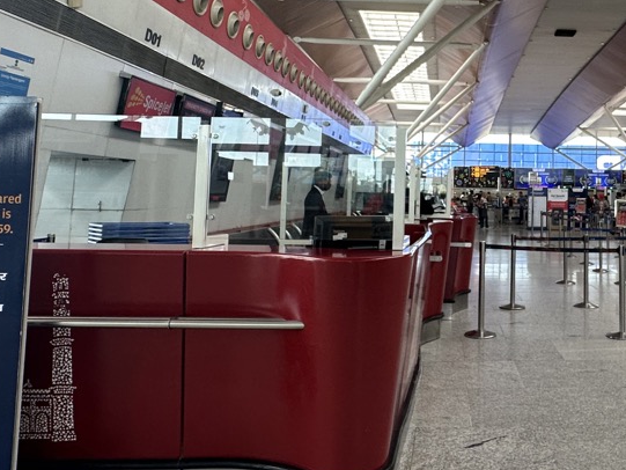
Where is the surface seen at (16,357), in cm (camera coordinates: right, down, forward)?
(-116, 48, 339)

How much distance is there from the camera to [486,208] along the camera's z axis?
114 ft

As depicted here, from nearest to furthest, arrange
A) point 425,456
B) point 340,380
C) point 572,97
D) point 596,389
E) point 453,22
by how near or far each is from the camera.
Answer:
1. point 340,380
2. point 425,456
3. point 596,389
4. point 453,22
5. point 572,97

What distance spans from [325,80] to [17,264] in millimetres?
18366

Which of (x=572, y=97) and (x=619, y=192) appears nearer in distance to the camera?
(x=619, y=192)

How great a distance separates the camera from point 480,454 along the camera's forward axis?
4.35 meters

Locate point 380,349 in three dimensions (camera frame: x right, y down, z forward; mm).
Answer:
(341, 537, 3503)

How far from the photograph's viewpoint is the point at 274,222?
13.0 ft

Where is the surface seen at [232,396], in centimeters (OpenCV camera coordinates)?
(-35, 76, 374)

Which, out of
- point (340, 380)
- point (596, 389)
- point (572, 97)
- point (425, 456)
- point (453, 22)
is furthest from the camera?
point (572, 97)

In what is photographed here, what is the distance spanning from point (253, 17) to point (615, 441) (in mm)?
8783

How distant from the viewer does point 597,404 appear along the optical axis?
17.0ft

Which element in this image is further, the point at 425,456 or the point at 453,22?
the point at 453,22

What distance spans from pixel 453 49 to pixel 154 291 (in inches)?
1104

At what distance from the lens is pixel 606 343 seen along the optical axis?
7419 millimetres

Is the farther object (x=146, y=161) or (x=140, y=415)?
(x=146, y=161)

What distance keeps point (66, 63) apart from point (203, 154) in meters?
2.69

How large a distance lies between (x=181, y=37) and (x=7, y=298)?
534 centimetres

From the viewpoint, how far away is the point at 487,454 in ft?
14.2

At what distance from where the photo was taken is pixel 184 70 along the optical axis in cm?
846

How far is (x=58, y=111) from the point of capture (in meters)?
6.02

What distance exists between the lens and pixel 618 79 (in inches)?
1132

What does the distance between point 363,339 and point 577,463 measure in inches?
64.3
